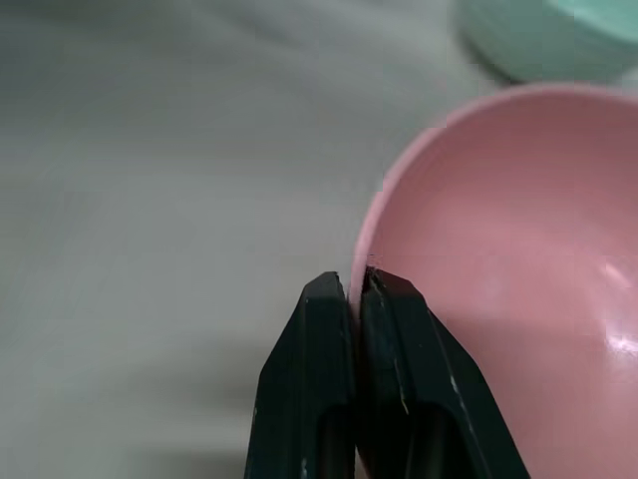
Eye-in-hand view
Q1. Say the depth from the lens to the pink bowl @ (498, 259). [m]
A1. About 0.127 meters

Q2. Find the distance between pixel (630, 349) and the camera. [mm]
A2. About 133 millimeters

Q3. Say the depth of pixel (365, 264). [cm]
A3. About 8.6 centimeters

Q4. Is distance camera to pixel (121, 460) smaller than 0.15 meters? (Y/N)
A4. Y

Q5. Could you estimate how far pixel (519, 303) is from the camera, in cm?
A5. About 13.1 centimeters

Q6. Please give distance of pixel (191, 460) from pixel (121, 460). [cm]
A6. About 1.8 centimeters

